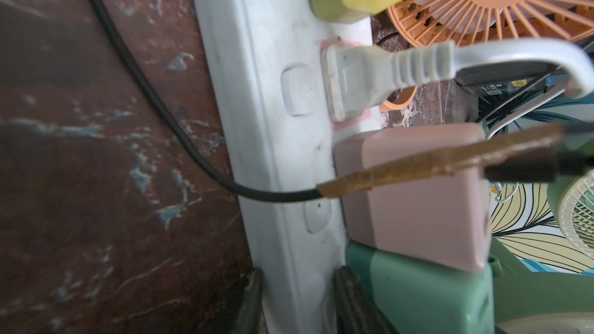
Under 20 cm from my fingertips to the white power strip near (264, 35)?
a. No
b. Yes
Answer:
b.
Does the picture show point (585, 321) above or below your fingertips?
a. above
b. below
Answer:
b.
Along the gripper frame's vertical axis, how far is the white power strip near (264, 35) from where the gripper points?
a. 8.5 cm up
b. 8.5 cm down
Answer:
a.
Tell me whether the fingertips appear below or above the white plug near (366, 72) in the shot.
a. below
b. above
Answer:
a.
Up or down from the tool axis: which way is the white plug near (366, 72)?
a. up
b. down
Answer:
a.
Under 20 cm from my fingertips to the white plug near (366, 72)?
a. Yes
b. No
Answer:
a.
